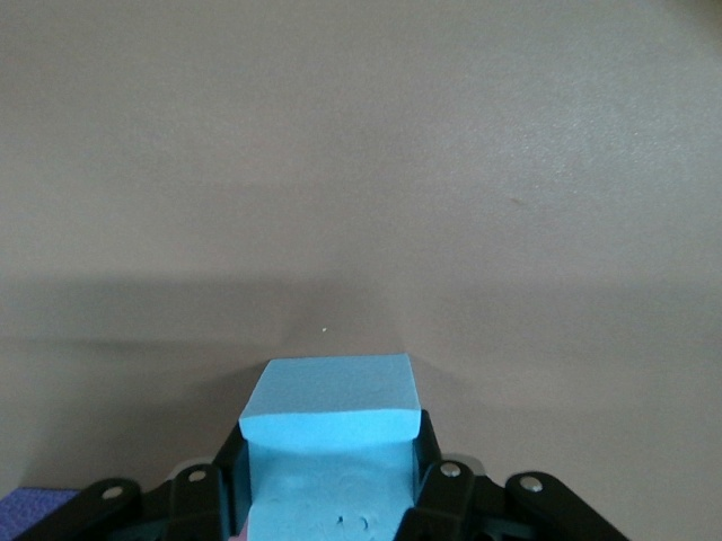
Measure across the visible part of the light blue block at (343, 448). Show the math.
Actual size ≈ 4.9 cm
Endpoints: (249, 448), (412, 448)
Size in pixels = 412 - 249 = 163 px
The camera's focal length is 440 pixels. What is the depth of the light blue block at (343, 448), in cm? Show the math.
Distance = focal length * actual size / size in pixels = 440 * 4.9 / 163 = 13.2 cm
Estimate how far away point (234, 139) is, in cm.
18.2
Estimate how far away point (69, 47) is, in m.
0.180
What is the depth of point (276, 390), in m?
0.148
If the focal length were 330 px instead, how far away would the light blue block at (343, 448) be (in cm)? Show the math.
Distance = focal length * actual size / size in pixels = 330 * 4.9 / 163 = 9.9 cm
